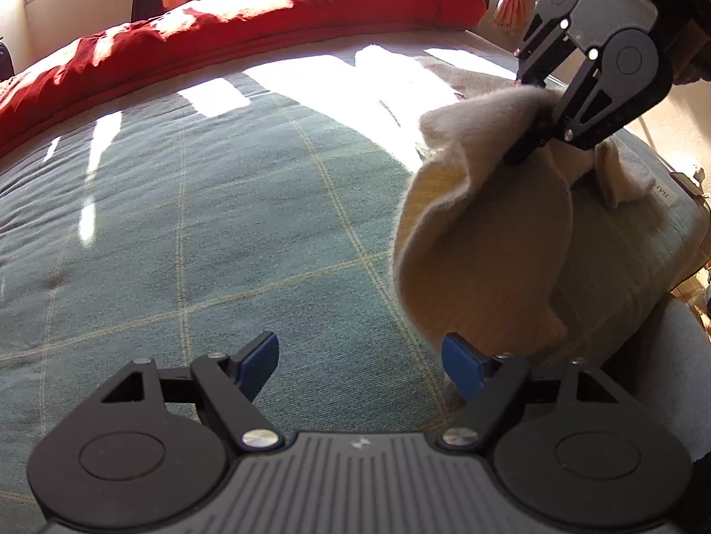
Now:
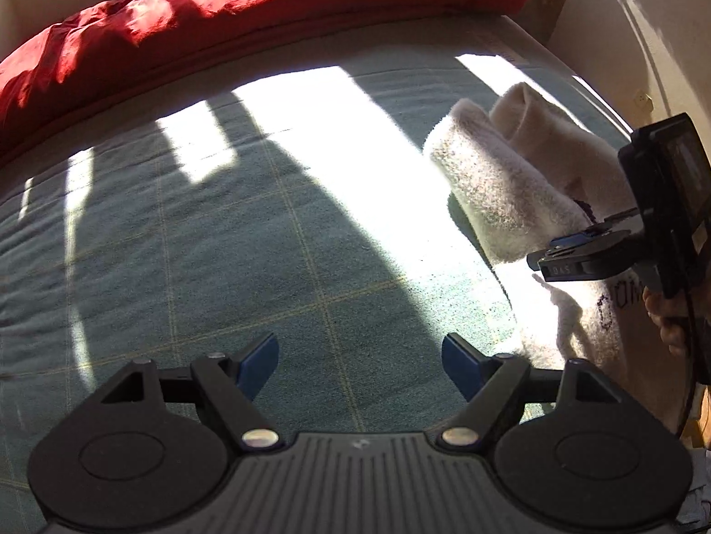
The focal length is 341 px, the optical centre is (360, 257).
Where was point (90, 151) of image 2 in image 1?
[118, 113]
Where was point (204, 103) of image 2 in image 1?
[219, 79]
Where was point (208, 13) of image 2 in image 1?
[223, 19]
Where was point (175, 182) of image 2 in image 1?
[195, 118]
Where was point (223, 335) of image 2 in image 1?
[228, 189]
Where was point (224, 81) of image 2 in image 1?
[236, 68]
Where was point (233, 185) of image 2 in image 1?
[244, 114]
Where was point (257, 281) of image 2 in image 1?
[262, 156]
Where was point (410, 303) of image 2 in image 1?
[394, 163]
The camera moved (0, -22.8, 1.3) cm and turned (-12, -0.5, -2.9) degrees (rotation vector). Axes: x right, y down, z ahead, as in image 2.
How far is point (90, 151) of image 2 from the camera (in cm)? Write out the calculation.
In image 1: (118, 113)
Lens distortion: too large to triangulate
Depth by eye ≈ 42.4 cm
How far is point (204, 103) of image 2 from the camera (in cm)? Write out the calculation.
In image 1: (219, 79)
Lens distortion: too large to triangulate
Depth by eye ≈ 47.4 cm
